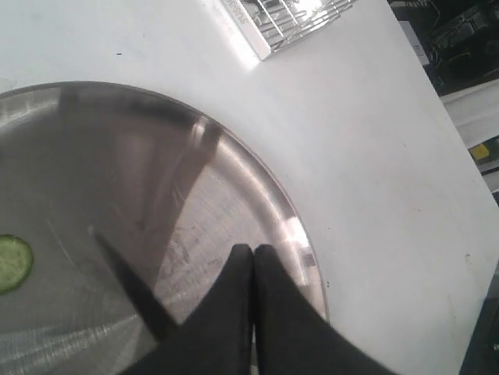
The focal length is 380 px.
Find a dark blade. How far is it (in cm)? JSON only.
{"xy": [129, 285], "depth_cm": 20.6}
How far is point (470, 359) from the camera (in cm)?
40.2
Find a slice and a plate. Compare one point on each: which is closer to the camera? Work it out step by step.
Slice: pixel (12, 263), depth ~ 17.6 cm
Plate: pixel (235, 180), depth ~ 27.1 cm
Comparison: 17.6 < 27.1
Closer to the camera: slice
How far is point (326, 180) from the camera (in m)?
0.35
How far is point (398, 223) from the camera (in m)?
0.41
